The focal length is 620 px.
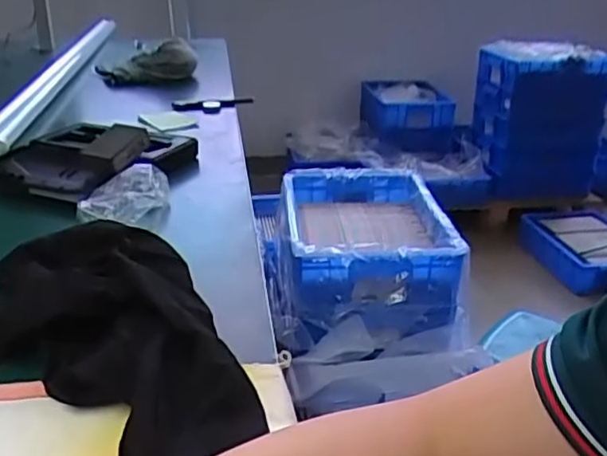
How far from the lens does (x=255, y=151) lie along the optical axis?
2752 mm

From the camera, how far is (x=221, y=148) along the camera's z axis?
86.5cm

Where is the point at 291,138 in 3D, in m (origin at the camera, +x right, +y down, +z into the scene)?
(-0.053, -0.388, 2.695)

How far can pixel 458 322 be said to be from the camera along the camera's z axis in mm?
1118

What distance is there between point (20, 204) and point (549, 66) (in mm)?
1737

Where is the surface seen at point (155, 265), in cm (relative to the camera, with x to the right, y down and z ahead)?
(-11.1, 2.8, 46.8)

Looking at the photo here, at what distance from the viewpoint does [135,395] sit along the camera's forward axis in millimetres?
358

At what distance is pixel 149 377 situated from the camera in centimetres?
36.4

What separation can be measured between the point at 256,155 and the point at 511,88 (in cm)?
122.0

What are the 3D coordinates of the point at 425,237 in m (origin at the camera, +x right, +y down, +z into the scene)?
(0.243, 0.020, 1.238)

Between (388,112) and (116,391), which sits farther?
(388,112)

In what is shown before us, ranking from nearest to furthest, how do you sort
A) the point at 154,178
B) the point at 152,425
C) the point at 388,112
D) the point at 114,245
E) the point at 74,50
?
the point at 152,425
the point at 114,245
the point at 154,178
the point at 74,50
the point at 388,112

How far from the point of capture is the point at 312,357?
1.081m

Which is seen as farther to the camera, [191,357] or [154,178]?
[154,178]

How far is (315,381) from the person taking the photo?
3.482ft

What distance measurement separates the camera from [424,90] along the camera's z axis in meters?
2.362

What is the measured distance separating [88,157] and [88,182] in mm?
29

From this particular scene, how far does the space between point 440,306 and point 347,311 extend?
0.536 feet

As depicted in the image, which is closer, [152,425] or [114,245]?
[152,425]

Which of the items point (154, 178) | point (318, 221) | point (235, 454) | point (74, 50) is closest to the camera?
point (235, 454)

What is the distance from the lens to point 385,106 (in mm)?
2299

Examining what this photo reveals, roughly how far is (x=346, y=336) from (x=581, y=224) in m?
1.329

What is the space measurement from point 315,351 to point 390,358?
0.444 feet
